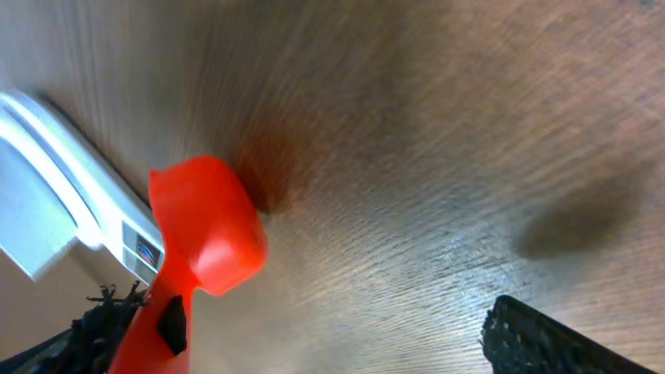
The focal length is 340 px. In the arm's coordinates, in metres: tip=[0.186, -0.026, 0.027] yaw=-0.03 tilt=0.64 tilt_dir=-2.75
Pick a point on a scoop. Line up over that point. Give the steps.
Scoop: pixel (215, 248)
Where the gripper would land: (394, 225)
Gap right in the picture ~ -0.056 m
Gap up in the picture ~ -0.014 m
Picture right, in the arm's axes = (cos(yaw), sin(yaw)) = (cos(-0.03), sin(-0.03)) = (1.000, -0.030)
Picture up, in the arm's axes = (-sin(yaw), cos(yaw)) = (0.030, 1.000)
Move = gap right * picture right + gap up * picture up = -0.056 * (1.000, -0.030) + (-0.014) * (0.030, 1.000) = (-0.056, -0.012) m
Goal = tip + move = (0.186, -0.026) + (-0.056, -0.012) = (0.130, -0.038) m
Length of the move = sqrt((-0.056)**2 + (-0.012)**2) = 0.057 m
Lined up already (within 0.02 m)? 0.057 >= 0.02, so no
